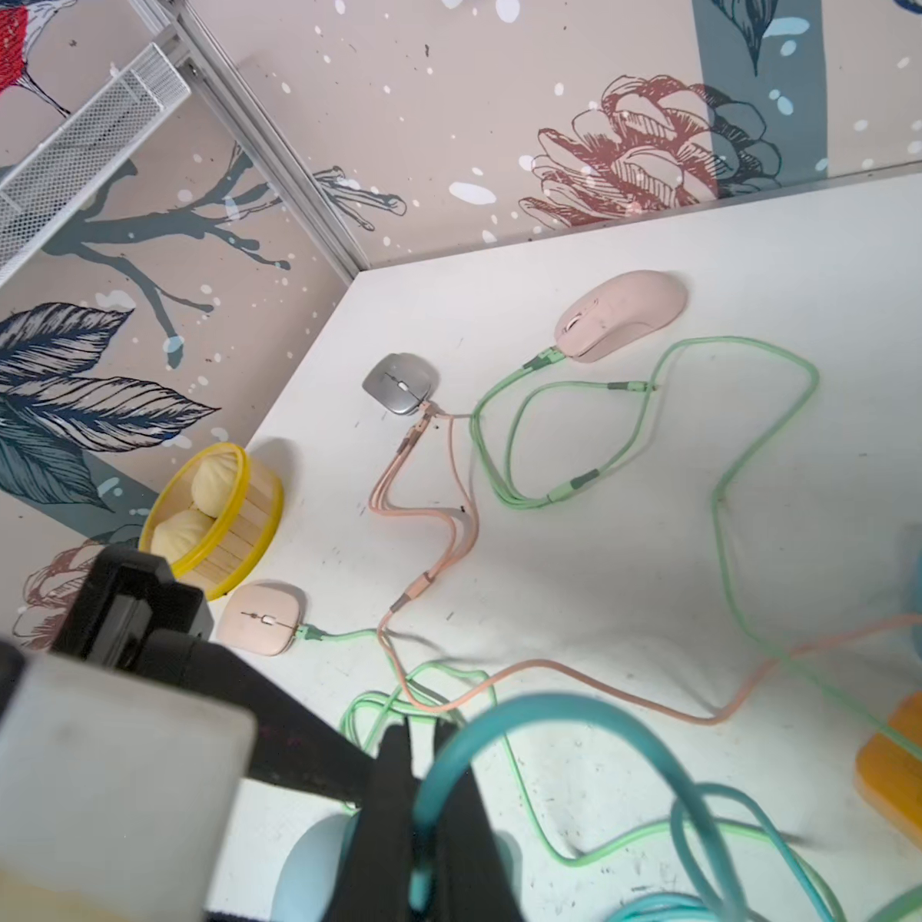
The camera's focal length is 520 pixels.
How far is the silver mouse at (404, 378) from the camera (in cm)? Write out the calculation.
Physical size ≈ 7.2 cm
Edge pixels: (382, 406), (422, 358)
Size in pixels = √((422 - 382)² + (406 - 358)²) = 62 px
Distance = focal length × physical size / size in pixels = 520 × 7.2 / 62 = 60.4 cm
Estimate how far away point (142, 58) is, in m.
0.576
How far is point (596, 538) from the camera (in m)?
0.373
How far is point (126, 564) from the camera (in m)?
0.122
